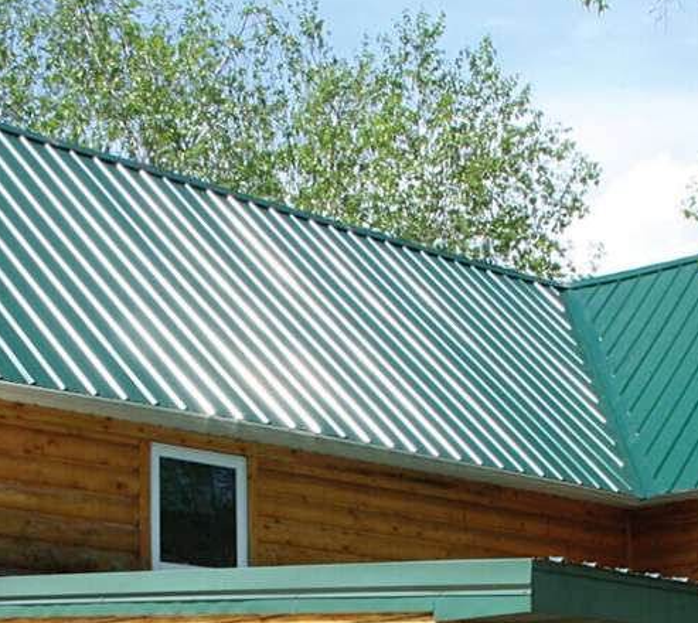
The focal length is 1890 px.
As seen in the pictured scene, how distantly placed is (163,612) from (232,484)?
215 inches

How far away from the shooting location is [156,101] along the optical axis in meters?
41.3

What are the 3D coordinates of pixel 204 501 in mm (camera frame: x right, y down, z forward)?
(-1335, 1760, 17527)

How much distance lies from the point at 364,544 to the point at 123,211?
168 inches

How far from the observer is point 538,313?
24.7 metres

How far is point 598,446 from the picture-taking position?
21.6 m

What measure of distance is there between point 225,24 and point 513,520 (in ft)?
85.6

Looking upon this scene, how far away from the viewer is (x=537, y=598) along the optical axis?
10.8m

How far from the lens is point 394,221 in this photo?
135 feet

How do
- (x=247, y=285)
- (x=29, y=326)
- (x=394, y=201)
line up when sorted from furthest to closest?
(x=394, y=201) > (x=247, y=285) > (x=29, y=326)

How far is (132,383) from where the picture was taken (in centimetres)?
1656

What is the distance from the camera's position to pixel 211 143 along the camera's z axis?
140 ft

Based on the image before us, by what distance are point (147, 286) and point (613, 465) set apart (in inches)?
237

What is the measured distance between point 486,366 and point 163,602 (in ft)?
32.3

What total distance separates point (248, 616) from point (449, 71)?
3305 cm

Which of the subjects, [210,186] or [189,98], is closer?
[210,186]

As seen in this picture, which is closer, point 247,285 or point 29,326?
point 29,326

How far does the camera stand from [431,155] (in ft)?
139

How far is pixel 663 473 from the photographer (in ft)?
69.9

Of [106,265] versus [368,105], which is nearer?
[106,265]

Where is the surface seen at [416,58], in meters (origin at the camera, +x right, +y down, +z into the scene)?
(1.59, -5.90, 44.31)

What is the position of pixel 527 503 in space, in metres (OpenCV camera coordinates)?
(1.96, 2.11, 20.73)

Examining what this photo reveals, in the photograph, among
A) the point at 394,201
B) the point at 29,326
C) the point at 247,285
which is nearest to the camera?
the point at 29,326
